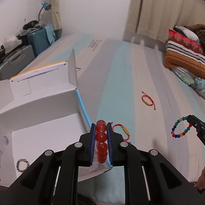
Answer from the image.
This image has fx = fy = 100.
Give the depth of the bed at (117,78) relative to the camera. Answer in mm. 535 mm
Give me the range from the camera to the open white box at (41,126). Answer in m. 0.307 m
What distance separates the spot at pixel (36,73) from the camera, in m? 0.390 m
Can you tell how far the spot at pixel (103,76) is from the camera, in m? 0.537 m
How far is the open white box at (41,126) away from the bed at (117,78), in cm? 44.9 cm
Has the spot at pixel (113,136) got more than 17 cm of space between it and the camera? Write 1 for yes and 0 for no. 0
